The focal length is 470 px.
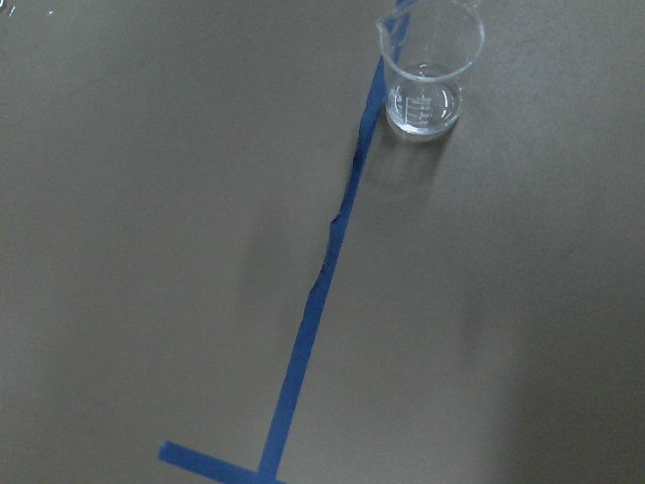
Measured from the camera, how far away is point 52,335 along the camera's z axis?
0.275 metres

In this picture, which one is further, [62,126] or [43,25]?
[43,25]

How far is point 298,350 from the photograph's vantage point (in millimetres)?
252

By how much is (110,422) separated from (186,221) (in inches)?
4.74

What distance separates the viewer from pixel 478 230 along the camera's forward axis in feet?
0.839

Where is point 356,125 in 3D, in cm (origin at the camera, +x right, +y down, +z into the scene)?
(2.0, -7.0, 28.4)

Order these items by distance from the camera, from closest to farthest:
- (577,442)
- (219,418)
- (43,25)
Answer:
(577,442)
(219,418)
(43,25)

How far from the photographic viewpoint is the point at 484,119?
0.897 feet

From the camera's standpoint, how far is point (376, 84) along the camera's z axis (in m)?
0.290

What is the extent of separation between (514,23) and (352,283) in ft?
0.626

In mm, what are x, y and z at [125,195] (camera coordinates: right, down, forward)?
(-125, -29, 295)

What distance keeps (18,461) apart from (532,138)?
0.341 metres

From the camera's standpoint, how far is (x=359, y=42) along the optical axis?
30.1 centimetres

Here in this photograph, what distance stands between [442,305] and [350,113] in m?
0.128

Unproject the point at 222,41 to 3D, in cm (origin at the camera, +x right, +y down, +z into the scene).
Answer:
(-6.9, -13.5, 31.7)

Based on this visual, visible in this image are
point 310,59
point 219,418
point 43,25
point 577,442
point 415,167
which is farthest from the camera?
point 43,25

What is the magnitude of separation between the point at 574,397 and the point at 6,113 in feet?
1.304

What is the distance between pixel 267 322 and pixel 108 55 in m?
0.224

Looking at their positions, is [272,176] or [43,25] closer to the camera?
[272,176]

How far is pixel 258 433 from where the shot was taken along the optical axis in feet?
0.798

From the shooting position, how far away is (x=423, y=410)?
0.235 metres

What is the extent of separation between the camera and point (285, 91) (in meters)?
0.299
